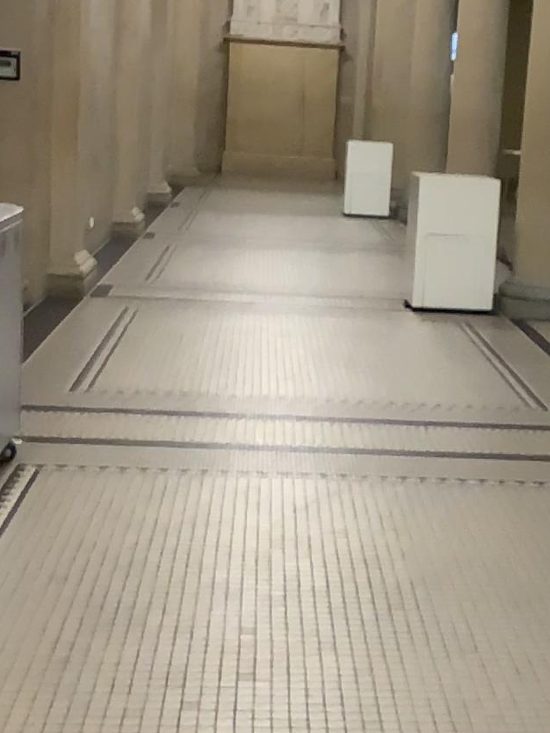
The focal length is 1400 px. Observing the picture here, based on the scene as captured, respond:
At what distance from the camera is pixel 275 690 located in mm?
3578

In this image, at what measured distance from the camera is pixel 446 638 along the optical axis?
13.0 feet

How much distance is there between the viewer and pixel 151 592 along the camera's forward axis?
422 cm

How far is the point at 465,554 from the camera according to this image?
4662mm
